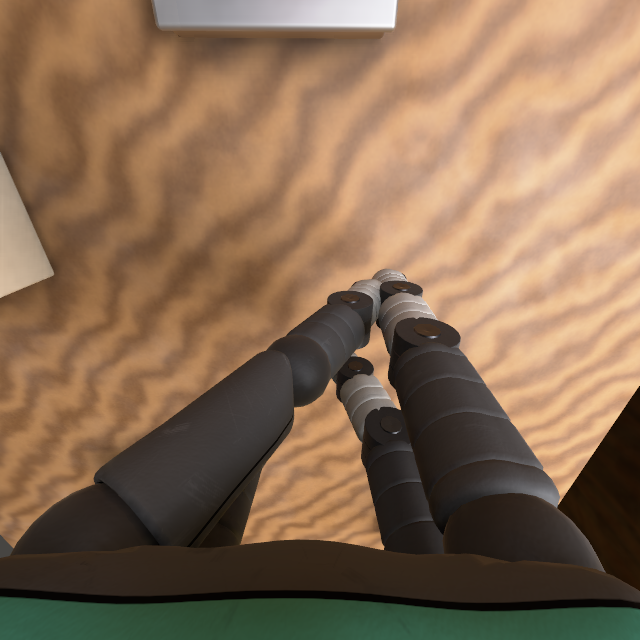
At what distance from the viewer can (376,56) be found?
0.131 metres

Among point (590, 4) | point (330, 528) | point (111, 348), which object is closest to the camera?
point (590, 4)

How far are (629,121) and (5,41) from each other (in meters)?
0.291

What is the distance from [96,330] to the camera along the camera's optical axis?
20.0cm

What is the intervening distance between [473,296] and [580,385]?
4.81 inches

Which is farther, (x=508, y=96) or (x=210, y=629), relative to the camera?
(x=508, y=96)

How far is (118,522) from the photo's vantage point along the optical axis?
38mm

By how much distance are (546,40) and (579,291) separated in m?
0.135

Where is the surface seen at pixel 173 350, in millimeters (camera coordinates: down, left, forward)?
(22, 104, 207)

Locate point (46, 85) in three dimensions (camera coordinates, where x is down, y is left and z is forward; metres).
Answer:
(-0.110, 0.128, 0.136)

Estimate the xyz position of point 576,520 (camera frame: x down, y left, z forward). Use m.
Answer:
(0.359, -0.459, 0.522)

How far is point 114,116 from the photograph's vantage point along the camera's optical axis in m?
0.142

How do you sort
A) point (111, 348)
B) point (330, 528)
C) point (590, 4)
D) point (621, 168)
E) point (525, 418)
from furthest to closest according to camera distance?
point (330, 528) → point (525, 418) → point (111, 348) → point (621, 168) → point (590, 4)

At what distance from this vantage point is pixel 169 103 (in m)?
0.139

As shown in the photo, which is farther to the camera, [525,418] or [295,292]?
[525,418]

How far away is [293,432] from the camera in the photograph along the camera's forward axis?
0.246 m

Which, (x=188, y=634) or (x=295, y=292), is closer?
(x=188, y=634)

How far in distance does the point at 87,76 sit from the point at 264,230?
0.103 m

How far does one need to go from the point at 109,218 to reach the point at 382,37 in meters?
0.165

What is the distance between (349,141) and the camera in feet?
0.479

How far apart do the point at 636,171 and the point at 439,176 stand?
0.334ft

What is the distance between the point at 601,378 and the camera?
21.6 centimetres

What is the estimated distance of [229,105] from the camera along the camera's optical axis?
0.139 meters
